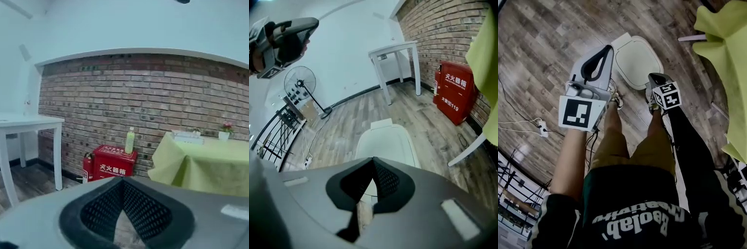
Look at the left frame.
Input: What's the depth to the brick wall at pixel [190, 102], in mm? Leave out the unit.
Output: 876
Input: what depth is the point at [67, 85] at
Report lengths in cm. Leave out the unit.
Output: 114.0
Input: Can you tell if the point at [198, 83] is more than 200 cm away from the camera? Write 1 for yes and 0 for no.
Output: 0
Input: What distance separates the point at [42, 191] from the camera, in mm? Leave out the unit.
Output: 865
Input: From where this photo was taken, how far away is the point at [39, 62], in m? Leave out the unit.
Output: 1.066
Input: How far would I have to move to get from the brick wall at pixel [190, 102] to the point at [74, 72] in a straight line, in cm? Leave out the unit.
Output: 121.3
